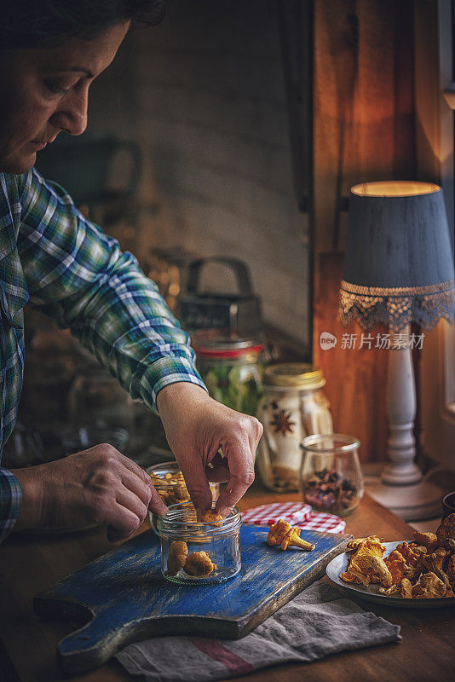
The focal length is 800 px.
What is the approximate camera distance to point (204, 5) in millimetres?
2230

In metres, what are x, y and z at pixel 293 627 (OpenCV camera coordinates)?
(0.08, 0.35, 0.97)

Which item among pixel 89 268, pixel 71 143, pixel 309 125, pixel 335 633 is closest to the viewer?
pixel 335 633

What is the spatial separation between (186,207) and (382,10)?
100 cm

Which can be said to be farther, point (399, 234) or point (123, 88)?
point (123, 88)

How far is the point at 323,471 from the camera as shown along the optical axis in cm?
137

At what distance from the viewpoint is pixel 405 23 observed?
1508 mm

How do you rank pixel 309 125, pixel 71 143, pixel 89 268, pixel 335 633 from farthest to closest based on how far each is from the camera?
1. pixel 71 143
2. pixel 309 125
3. pixel 89 268
4. pixel 335 633

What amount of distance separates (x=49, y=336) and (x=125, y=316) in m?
0.94

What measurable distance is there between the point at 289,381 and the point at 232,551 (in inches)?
17.9

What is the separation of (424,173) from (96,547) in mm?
909

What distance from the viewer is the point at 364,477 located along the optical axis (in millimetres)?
1620

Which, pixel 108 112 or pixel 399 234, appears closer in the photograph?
pixel 399 234

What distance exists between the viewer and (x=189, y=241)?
2367mm

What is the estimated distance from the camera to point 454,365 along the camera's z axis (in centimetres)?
154

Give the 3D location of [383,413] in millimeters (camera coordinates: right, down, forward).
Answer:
(324, 152, 1659)

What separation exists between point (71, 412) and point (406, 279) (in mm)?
947

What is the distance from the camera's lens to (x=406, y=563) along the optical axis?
41.8 inches

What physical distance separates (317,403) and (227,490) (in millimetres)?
457

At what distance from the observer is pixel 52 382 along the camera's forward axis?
6.63 feet

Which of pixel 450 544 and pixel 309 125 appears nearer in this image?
pixel 450 544

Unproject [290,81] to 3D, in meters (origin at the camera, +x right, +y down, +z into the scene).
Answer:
(0.15, -0.61, 1.86)

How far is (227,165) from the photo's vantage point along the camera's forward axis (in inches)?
86.4
